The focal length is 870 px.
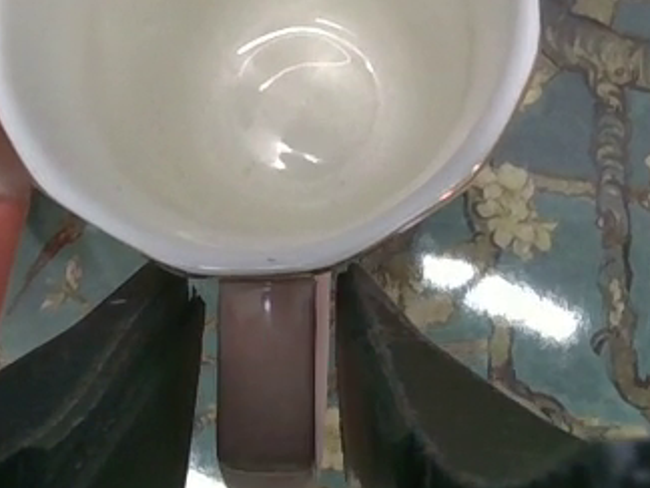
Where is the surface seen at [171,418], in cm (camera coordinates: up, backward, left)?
(-2.3, -11.6, 2.0)

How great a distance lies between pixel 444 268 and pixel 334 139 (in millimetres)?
95

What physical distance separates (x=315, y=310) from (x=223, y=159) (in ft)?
0.10

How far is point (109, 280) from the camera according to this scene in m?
0.24

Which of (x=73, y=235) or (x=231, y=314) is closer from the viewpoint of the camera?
(x=231, y=314)

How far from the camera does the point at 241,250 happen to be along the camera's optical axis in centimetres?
11.4

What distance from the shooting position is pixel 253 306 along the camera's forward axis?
0.444 ft

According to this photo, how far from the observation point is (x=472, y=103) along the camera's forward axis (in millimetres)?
121

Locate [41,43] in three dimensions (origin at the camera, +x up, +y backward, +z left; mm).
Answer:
(28, -120, 40)

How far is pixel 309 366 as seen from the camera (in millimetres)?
134

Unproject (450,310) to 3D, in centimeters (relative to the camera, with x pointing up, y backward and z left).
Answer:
(-1.7, -23.1, -3.3)

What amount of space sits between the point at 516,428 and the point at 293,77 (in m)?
0.08

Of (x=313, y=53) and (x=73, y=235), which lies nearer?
(x=313, y=53)

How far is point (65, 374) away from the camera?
9.4 cm

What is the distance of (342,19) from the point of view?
0.14 m

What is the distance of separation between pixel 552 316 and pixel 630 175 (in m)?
0.04

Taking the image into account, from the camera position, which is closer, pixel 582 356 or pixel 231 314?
pixel 231 314

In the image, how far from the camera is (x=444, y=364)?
0.10 meters

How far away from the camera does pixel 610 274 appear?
0.23m

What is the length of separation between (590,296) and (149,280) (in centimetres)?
13.9

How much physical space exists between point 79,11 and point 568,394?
161 mm
